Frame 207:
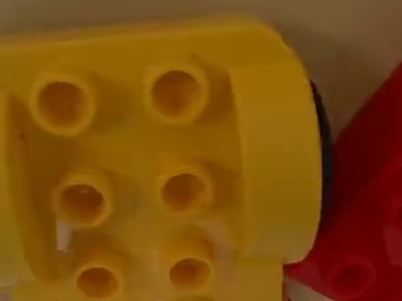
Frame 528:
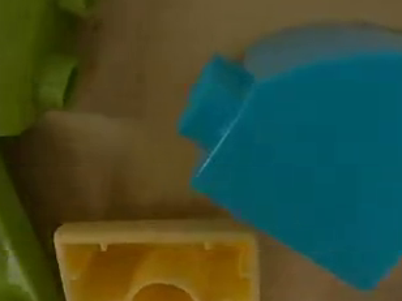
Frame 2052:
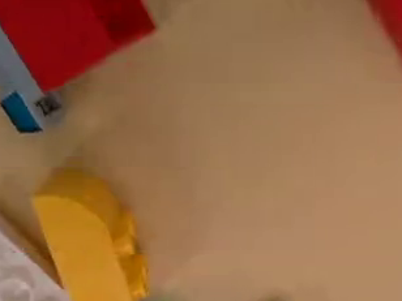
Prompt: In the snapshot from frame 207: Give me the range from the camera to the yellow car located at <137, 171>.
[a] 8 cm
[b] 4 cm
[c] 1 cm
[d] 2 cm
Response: [a]

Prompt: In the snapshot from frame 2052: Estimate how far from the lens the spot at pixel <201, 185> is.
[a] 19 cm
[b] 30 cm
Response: [a]

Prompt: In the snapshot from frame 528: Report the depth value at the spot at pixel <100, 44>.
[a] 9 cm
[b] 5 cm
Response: [a]

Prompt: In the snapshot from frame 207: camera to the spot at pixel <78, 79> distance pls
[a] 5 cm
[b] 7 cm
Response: [b]

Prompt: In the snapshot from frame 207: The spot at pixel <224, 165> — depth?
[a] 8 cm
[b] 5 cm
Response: [a]

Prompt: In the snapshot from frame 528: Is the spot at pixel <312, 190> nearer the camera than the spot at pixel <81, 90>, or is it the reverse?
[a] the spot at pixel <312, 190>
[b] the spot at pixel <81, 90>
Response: [a]

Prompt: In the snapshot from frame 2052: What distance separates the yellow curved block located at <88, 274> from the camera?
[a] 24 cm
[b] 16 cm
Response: [b]

